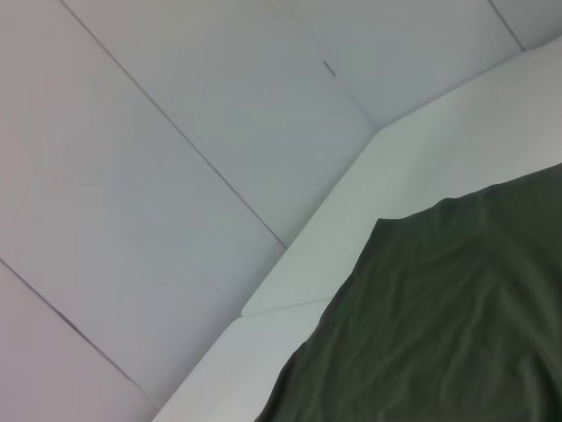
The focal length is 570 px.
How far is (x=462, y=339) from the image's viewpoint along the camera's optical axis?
519mm

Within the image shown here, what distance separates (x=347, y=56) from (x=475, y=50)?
0.959 ft

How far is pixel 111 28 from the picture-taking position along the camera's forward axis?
3.551 feet

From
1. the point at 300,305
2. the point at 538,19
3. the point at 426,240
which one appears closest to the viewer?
the point at 426,240

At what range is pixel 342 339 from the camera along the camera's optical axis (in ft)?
2.229

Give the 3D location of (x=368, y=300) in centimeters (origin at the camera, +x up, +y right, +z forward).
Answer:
(-11.1, 10.9, 71.3)

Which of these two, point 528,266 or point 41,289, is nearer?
point 528,266

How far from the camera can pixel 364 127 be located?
137.1 cm

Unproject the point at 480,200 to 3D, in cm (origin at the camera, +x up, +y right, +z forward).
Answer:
(1.3, 24.2, 69.8)

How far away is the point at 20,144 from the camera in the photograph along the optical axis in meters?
0.962

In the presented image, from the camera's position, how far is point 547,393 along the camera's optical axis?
39.9 cm

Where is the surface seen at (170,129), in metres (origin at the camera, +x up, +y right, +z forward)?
(0.158, -0.214, 1.117)

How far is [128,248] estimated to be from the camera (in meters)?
1.027

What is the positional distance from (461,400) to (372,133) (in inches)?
38.83

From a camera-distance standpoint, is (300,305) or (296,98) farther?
(296,98)

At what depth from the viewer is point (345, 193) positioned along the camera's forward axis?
117.1cm

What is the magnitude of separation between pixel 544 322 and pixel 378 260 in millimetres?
332

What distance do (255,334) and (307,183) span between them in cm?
44.4

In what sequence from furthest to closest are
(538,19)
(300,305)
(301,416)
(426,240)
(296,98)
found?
1. (296,98)
2. (538,19)
3. (300,305)
4. (426,240)
5. (301,416)

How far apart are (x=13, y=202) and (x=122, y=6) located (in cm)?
42.6

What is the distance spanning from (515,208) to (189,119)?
699 mm

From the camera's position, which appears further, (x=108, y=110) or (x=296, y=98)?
(x=296, y=98)

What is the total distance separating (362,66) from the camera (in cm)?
128.9
